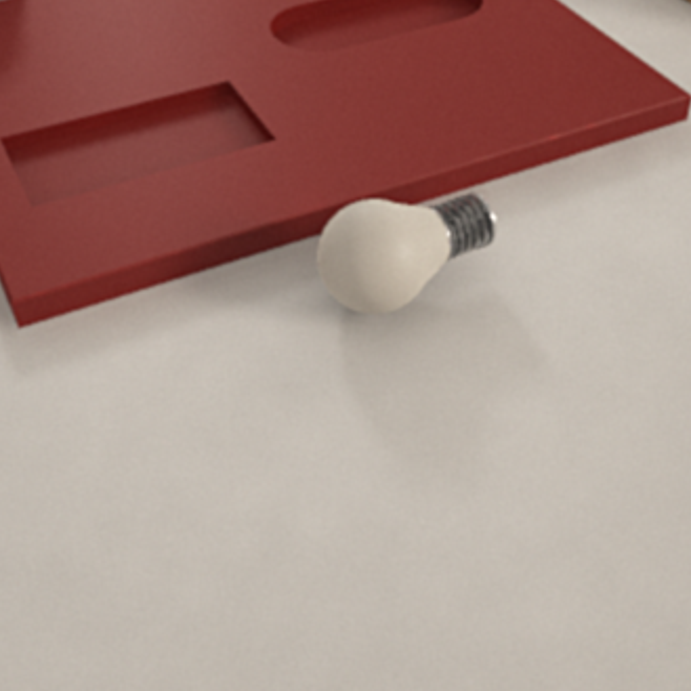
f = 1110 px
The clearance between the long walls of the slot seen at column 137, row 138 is 3.5 cm.
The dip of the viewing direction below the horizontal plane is 45 deg.
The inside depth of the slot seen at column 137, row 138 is 0.5 cm.
